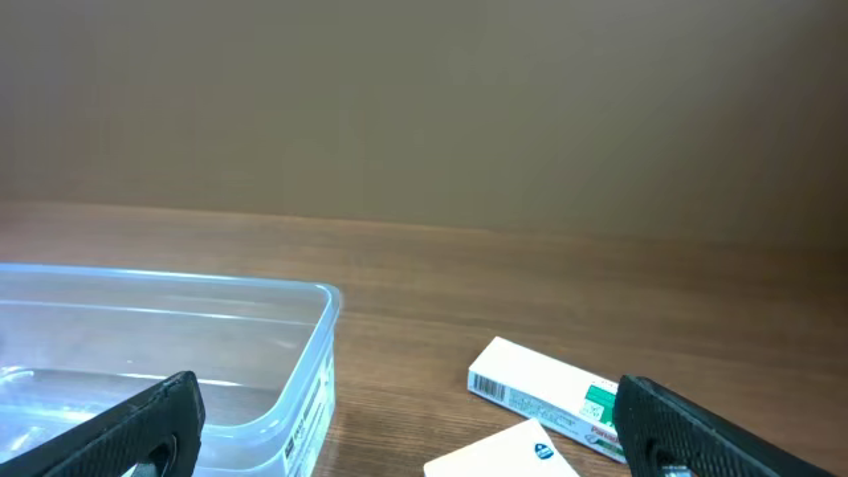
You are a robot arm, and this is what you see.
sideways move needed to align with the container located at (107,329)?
24.4 cm left

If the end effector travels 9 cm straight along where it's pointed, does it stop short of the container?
yes

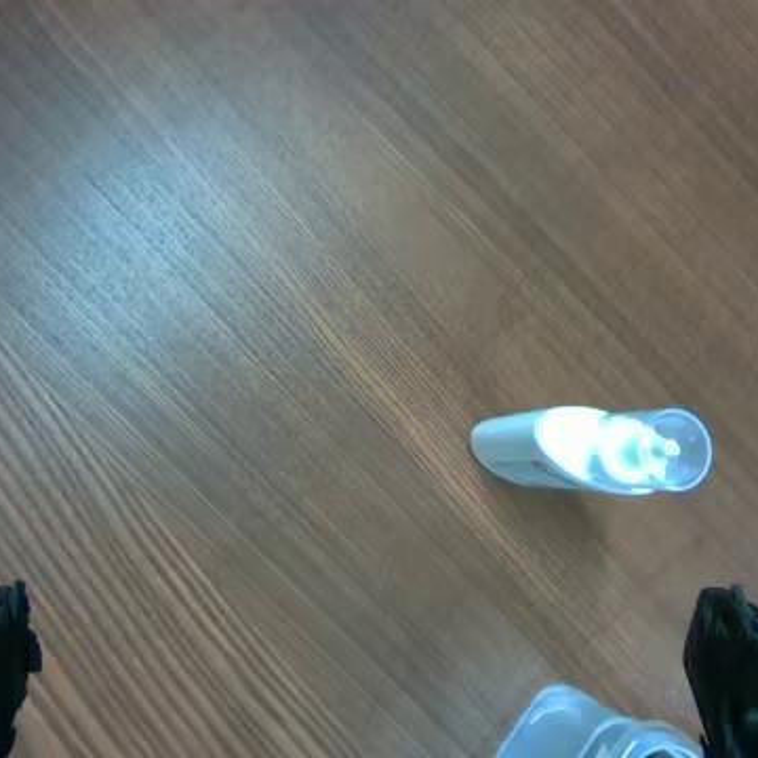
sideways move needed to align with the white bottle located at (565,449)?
8.3 cm right

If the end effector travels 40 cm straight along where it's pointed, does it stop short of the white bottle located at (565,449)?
no

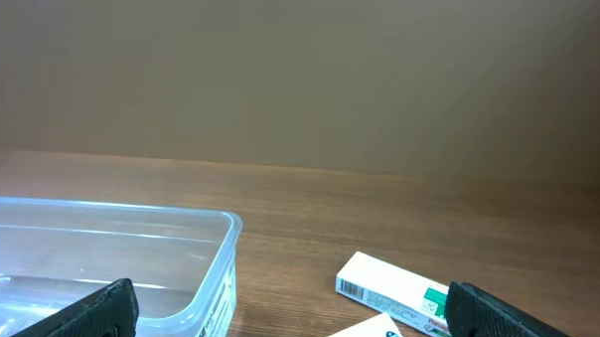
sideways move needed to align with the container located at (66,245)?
24.3 cm left

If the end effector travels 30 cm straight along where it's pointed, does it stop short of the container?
no

